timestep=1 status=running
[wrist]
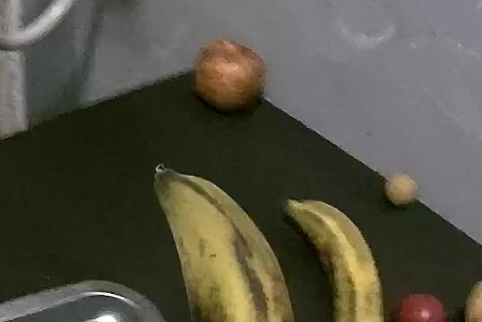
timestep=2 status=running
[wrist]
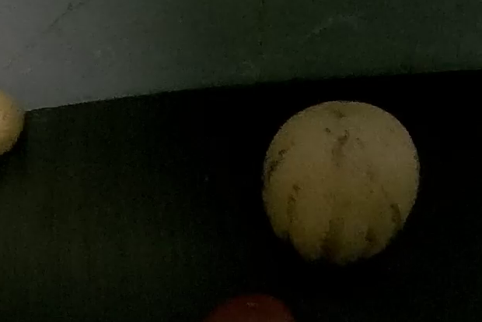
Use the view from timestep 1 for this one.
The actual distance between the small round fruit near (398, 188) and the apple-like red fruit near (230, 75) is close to 17.8 centimetres.
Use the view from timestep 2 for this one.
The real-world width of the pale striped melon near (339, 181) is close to 4.9 centimetres.
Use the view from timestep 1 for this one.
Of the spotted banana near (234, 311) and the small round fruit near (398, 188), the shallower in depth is the spotted banana.
